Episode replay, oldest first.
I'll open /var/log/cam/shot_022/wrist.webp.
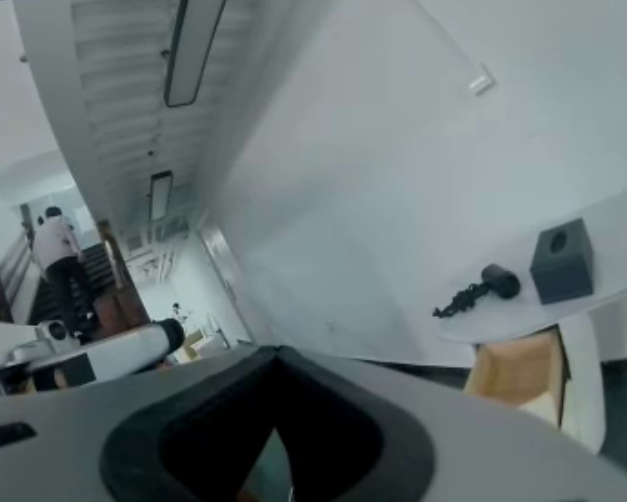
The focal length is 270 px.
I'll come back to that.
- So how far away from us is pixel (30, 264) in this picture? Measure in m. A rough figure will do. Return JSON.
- {"estimate_m": 3.0}
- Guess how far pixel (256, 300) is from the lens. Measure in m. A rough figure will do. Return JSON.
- {"estimate_m": 3.4}
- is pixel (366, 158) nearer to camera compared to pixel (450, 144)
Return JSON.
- {"estimate": false}
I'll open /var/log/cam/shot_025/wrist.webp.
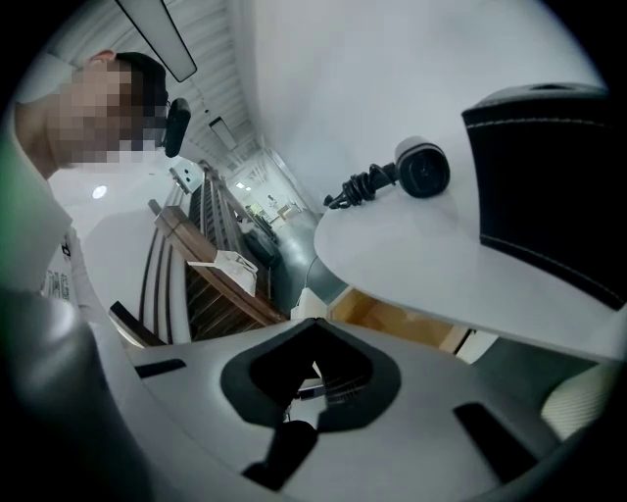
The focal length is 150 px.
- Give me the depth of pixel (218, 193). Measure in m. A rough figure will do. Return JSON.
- {"estimate_m": 2.1}
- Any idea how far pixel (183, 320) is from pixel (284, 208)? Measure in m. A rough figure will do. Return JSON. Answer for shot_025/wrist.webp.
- {"estimate_m": 4.2}
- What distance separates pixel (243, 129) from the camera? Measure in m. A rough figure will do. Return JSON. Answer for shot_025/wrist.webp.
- {"estimate_m": 2.5}
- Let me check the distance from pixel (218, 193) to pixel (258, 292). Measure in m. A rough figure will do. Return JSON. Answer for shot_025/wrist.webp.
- {"estimate_m": 2.0}
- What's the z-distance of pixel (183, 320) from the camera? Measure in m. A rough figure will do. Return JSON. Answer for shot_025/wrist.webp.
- {"estimate_m": 1.4}
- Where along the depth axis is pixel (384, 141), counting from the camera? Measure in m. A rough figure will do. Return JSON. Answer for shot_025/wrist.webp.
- {"estimate_m": 0.6}
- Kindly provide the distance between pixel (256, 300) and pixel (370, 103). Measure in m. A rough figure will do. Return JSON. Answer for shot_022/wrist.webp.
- {"estimate_m": 2.7}
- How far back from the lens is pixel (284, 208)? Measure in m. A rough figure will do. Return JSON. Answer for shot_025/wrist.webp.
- {"estimate_m": 4.8}
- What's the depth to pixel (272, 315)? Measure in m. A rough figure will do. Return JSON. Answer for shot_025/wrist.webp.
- {"estimate_m": 1.1}
